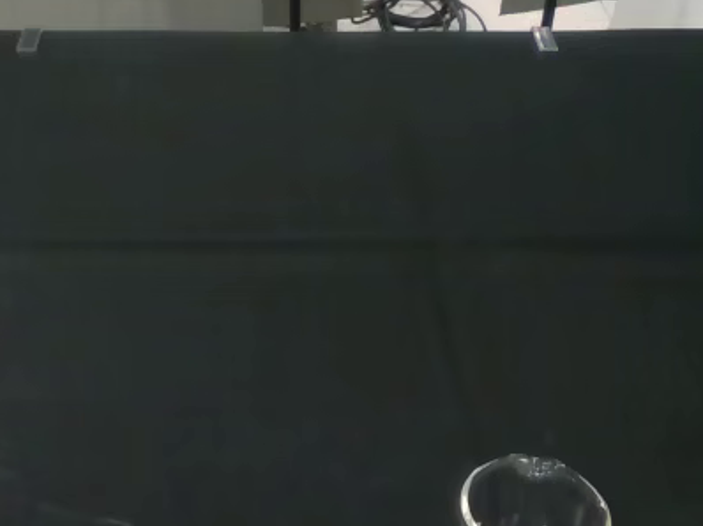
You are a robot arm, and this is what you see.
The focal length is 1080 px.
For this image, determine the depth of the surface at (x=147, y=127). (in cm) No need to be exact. 91 centimeters
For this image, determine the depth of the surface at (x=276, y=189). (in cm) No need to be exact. 86 centimeters
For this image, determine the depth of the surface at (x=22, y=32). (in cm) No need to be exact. 103 centimeters
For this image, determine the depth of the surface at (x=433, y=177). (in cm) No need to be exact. 88 centimeters
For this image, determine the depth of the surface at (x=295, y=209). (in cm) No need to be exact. 84 centimeters
